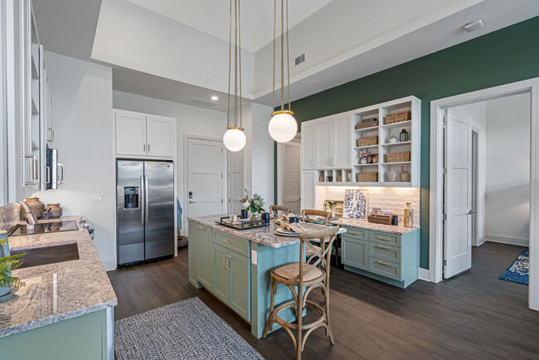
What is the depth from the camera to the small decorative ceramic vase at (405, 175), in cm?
366.4
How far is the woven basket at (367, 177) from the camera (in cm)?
402.3
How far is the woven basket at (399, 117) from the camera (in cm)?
368.8
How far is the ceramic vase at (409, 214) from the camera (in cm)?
361.7
